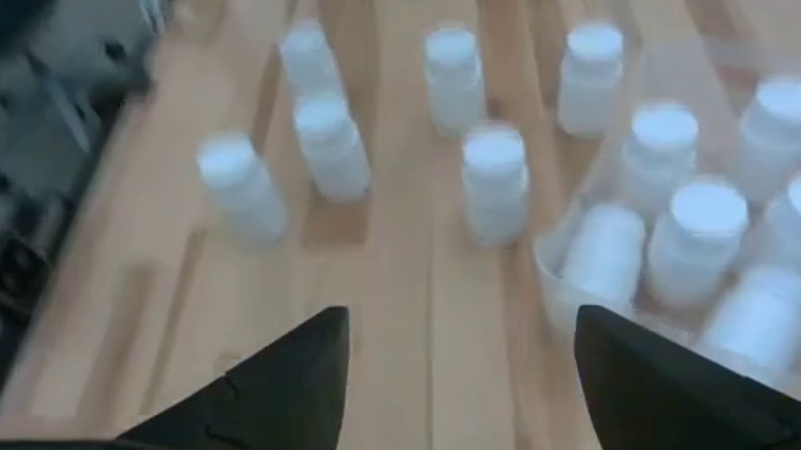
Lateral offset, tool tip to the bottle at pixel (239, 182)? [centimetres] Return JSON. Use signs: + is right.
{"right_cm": -11.6}
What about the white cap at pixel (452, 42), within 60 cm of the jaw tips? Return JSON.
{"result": true}
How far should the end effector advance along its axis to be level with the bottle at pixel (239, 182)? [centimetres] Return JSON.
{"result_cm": 24.0}
